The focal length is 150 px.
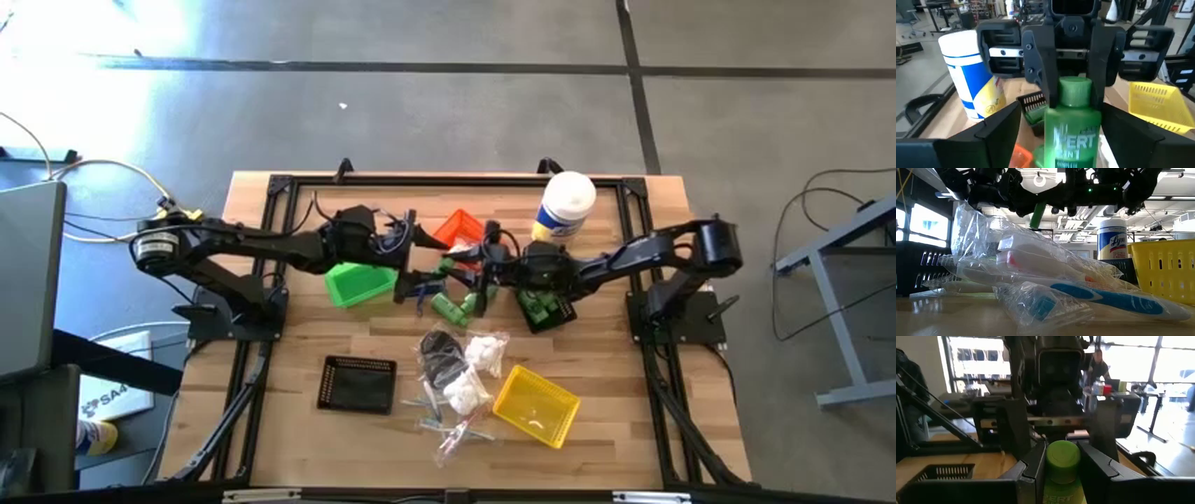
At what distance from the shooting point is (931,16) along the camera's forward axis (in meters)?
4.834

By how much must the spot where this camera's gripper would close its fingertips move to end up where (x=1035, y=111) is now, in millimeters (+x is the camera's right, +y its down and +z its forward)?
(-38, 45, 267)

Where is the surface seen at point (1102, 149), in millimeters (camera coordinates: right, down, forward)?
(111, 127, 300)

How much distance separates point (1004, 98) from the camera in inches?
16.45

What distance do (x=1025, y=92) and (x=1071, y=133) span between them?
43.0 cm

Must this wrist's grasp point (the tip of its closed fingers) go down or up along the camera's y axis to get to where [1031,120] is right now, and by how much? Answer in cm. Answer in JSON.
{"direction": "down", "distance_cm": 6.4}

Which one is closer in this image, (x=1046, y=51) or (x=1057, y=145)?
(x=1057, y=145)

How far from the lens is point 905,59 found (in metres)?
3.518

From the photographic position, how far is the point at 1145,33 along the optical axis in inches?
5.85

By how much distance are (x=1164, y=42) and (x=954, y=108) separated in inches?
20.03

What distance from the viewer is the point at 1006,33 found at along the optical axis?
6.08 inches

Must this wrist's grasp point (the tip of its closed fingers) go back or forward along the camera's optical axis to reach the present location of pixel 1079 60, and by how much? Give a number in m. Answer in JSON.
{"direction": "forward", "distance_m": 0.052}

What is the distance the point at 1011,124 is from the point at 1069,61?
0.102 metres

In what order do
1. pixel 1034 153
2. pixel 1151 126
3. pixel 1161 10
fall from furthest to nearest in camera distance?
pixel 1161 10
pixel 1034 153
pixel 1151 126

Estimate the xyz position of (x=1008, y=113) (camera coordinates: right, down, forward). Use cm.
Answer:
(-2.2, 1.6, 8.5)

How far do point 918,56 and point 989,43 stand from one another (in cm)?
475.4

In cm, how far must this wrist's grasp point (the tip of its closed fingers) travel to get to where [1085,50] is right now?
7.8

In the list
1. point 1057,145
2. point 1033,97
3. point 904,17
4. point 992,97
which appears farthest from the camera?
point 904,17

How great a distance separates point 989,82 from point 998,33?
0.217m

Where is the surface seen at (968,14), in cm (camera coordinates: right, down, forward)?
(-223.6, -204.0, 429.6)

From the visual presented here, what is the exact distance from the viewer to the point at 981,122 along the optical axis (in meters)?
0.074

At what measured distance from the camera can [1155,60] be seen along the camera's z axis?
0.497 ft

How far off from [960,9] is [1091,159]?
5.413 meters

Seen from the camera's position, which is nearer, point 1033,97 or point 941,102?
point 1033,97

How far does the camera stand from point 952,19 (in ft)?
16.545

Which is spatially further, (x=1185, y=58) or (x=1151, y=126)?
(x=1185, y=58)

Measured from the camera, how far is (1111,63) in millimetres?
144
